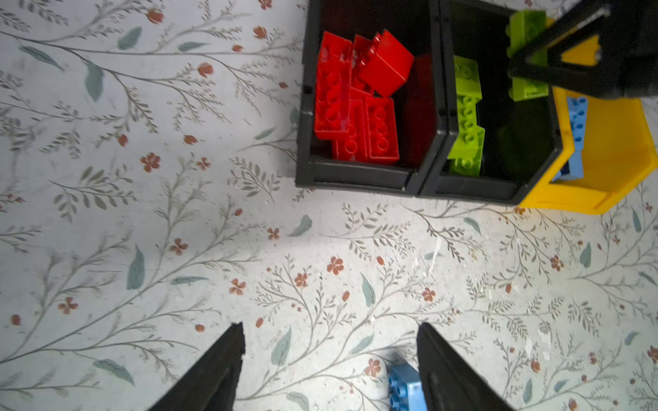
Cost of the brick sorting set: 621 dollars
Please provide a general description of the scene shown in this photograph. The photograph shows a surface with a floral and leaf pattern on a pale background, on which a row of open bins holds toy building bricks sorted by colour. A dark gripper at the upper right holds a green brick above the bins. At the bottom edge, a blue brick lies on the surface between two dark gripper fingers.
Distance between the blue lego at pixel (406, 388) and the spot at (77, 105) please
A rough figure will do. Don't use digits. thirty-seven centimetres
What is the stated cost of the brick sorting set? The stated cost of the brick sorting set is 621 dollars.
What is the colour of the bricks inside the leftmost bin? The bricks inside the leftmost bin are red.
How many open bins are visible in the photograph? Three open bins are visible.
